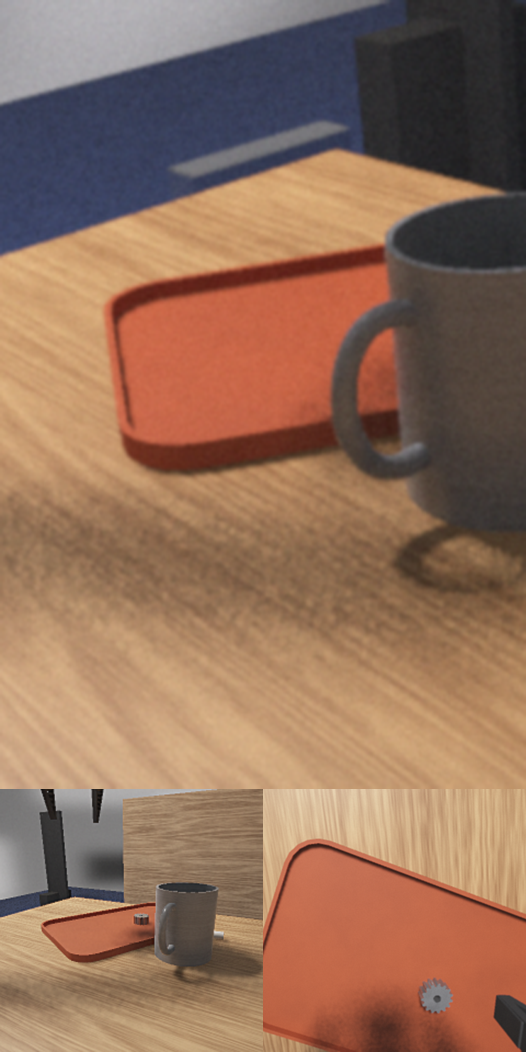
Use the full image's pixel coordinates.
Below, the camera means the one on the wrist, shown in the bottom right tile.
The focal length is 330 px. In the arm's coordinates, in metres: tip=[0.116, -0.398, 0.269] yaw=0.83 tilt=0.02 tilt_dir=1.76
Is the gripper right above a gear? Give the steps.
Gear: pixel (435, 995)
Spot straight below the gripper: (358, 907)
Gap right in the picture ≈ 0.077 m
Gap up in the picture ≈ -0.086 m
Picture right, in the arm's axes = (cos(yaw), sin(yaw)) = (cos(0.83), sin(0.83)) = (0.675, 0.738)
Picture up, in the arm's axes = (-sin(yaw), cos(yaw)) = (-0.738, 0.675)
Move = gap right * picture right + gap up * picture up = 0.077 * (0.675, 0.738) + (-0.086) * (-0.738, 0.675) = (0.115, -0.001) m
New position = tip + move = (0.116, -0.398) + (0.115, -0.001) = (0.231, -0.399) m
Distance to move = sqrt(0.115^2 + (-0.001)^2) = 0.115 m
Lined up (within 0.02 m)? 0.115 >= 0.02, so no
